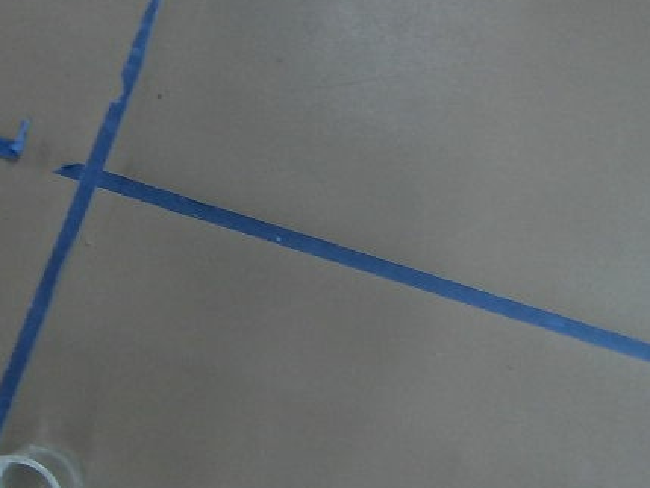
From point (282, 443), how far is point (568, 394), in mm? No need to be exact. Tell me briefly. Approximately 166 millimeters.
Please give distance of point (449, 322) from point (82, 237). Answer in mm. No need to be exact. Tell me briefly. I'd say 214 millimeters.
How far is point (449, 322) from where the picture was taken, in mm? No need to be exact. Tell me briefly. I'd estimate 408 millimeters.
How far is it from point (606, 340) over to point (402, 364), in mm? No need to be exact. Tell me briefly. ~122 millimeters
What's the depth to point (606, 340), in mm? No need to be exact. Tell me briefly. It's roughly 419 millimeters from the lens.
